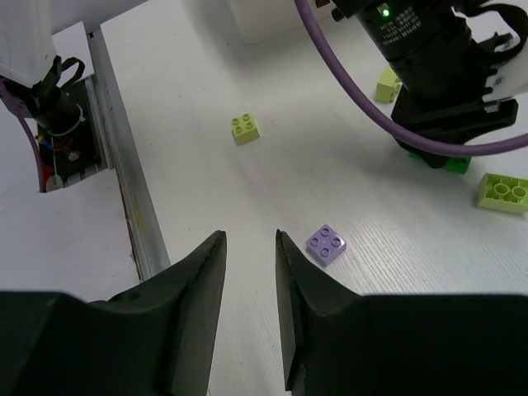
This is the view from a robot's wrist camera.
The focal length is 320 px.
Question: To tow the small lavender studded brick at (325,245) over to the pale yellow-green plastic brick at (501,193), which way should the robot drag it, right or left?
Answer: Right

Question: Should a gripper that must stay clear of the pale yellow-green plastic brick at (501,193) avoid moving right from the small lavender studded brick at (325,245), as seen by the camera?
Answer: Yes

